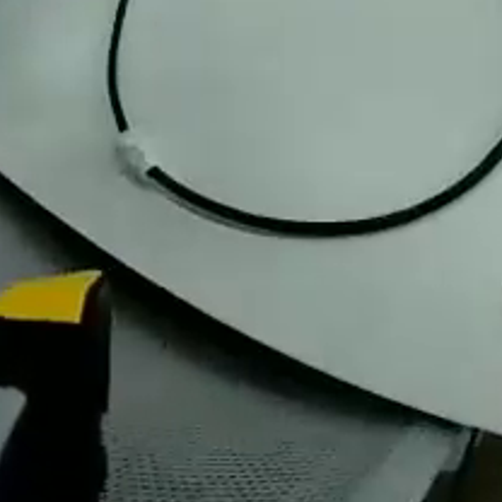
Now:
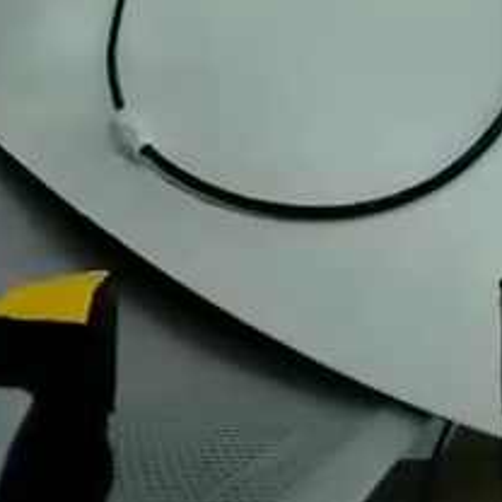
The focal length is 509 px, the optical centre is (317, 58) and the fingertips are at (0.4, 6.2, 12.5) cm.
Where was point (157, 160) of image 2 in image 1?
[164, 181]
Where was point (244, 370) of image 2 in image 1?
[262, 391]
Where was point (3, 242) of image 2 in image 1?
[1, 266]
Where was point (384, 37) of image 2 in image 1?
[391, 50]
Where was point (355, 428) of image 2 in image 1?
[389, 446]
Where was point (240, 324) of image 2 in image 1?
[253, 343]
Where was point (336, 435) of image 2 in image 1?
[369, 455]
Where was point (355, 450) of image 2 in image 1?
[392, 469]
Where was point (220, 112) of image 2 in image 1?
[227, 130]
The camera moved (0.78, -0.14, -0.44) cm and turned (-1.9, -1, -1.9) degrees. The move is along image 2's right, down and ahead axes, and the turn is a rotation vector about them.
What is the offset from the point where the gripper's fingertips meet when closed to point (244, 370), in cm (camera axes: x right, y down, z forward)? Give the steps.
In image 1: (262, 391)
Lens distortion: noticeable, but triangulation still works here
Corrected for the turn = (262, 391) rotated by (1.9, 1, 1.9) degrees = (262, 365)
Shift in x = 262 - 244 = 18 px
Pixels from centre = 262 - 317 = -55 px
Depth = (focal length × move right - pixels from centre × move ahead) / shift = (509 × 0.78 - (-55) × (-0.44)) / 18 = (397.02 - 24.2) / 18 = 372.82 / 18 = 20.7 cm
Right of the camera ≈ -3.5 cm
Down from the camera ≈ 14.8 cm
From the fingertips = (right, down, depth) - fingertips = (-3.5, 14.8, 20.7) - (0.4, 6.2, 12.5) = (-3.9, 8.6, 8.2) cm
Is that point where the fingertips would close? no
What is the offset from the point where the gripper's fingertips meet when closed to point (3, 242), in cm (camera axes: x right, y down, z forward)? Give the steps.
In image 1: (1, 266)
Lens distortion: too large to triangulate
Depth ≈ 25.6 cm
Right of the camera ≈ -19.4 cm
Down from the camera ≈ 11.4 cm
From the fingertips = (right, down, depth) - fingertips = (-19.4, 11.4, 25.6) - (0.4, 6.2, 12.5) = (-19.8, 5.2, 13.1) cm
Is that point where the fingertips would close? no
